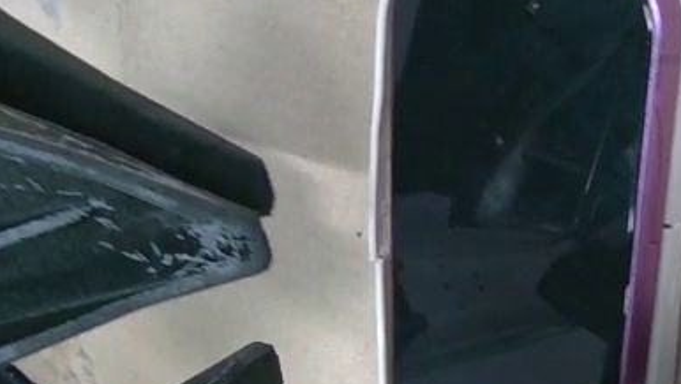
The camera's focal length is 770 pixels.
phone in frame ... 1
